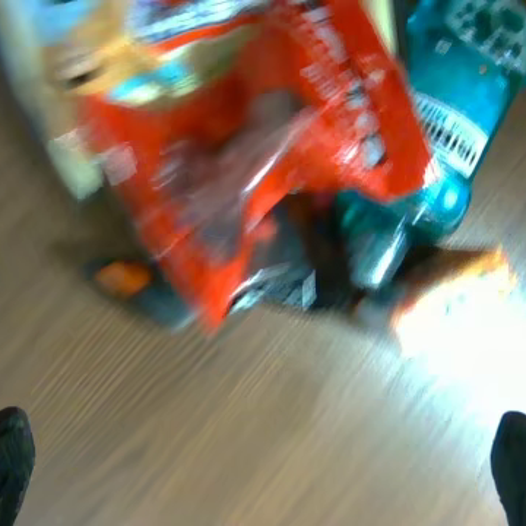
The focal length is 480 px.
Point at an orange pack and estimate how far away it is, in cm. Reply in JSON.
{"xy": [298, 124], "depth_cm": 21.5}
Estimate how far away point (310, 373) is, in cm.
28.8
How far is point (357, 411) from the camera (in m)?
0.296
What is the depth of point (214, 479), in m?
0.282
